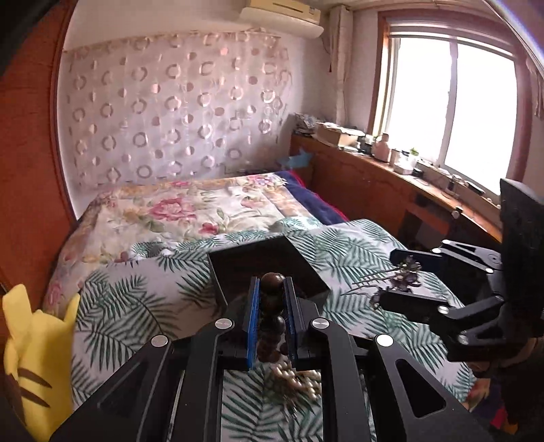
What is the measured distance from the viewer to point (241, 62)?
59.27 inches

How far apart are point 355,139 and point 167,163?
70.48 inches

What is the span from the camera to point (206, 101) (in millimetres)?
1616

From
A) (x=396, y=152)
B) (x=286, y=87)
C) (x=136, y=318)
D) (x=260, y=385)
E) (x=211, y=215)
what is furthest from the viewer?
(x=286, y=87)

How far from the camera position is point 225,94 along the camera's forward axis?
1.649 metres

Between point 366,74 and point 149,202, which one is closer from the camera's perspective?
point 149,202

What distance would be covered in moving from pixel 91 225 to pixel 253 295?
111.3cm

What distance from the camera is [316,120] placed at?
6.452 feet

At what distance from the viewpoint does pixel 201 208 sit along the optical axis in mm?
1069

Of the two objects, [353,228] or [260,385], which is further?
[353,228]

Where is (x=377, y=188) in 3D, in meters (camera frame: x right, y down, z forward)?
(0.784, -0.319, 1.392)

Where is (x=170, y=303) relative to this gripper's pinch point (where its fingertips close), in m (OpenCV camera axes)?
(-0.151, 0.071, 0.142)

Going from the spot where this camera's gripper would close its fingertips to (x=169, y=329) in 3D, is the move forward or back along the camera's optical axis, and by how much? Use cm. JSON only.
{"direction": "forward", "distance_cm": 10.6}

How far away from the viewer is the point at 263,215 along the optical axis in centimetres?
106.5

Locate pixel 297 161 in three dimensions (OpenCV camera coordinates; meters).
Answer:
(0.246, -0.669, 1.909)

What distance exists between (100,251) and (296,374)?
0.854m

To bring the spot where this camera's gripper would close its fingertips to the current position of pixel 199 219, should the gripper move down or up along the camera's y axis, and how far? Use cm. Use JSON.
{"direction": "up", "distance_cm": 9.5}

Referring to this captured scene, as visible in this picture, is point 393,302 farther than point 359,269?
No

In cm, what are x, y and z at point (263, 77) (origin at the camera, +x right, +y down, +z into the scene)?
(-8.2, -153.7, 167.9)

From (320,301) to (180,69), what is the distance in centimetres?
207.7

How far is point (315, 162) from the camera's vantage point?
76.76 inches

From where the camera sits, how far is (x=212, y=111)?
5.568 feet

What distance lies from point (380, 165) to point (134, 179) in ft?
7.181

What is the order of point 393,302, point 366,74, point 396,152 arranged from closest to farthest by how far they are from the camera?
point 393,302 → point 396,152 → point 366,74

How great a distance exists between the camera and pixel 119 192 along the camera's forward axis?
3.513 feet

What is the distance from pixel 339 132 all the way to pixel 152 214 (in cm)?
157.3

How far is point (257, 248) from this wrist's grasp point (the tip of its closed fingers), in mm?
193
